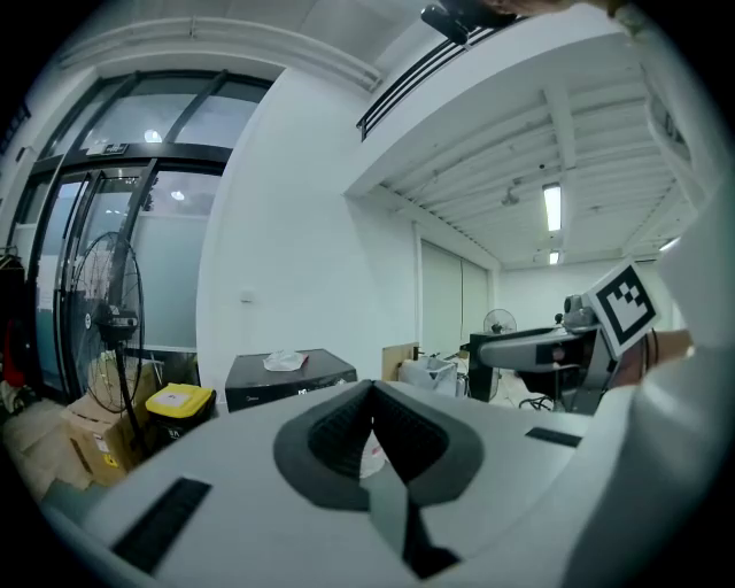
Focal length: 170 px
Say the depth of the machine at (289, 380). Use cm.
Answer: 65.2 centimetres from the camera.
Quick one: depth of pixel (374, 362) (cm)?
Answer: Pixel (374, 362) sits about 183.6 centimetres away.
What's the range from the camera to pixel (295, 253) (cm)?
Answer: Close to 141.2 centimetres.
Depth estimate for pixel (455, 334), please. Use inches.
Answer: Looks like 127.5 inches.
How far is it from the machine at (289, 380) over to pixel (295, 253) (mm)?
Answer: roughly 1092 millimetres
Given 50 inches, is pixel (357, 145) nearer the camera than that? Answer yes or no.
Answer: no
